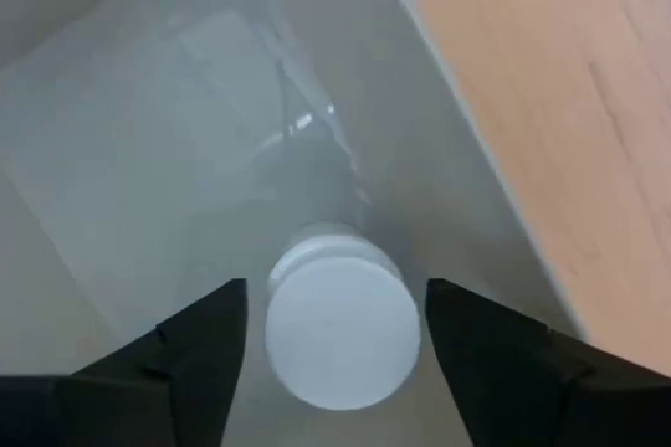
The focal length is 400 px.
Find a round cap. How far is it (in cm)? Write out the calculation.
Pixel: (342, 335)
Edges: (266, 333), (419, 333)
Size in pixels = 419 - 266 = 153 px
Actual size ≈ 3.4 cm
Distance = focal length · actual size / size in pixels = 400 · 3.4 / 153 = 8.9 cm
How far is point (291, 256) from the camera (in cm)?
9.9
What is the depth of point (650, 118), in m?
0.160
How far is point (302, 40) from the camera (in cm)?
15.3
